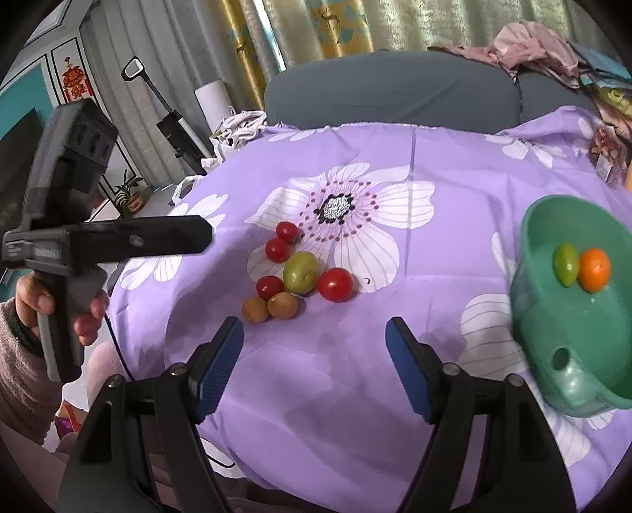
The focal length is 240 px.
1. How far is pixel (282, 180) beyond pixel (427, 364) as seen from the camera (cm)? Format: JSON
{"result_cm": 30.3}
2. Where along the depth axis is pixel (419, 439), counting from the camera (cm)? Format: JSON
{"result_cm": 10.5}
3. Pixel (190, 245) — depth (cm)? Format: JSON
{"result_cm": 10.5}
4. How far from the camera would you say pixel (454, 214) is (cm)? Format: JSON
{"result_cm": 22.9}
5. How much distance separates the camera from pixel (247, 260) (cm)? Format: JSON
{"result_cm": 27.2}
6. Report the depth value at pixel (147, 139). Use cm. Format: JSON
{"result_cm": 152.2}
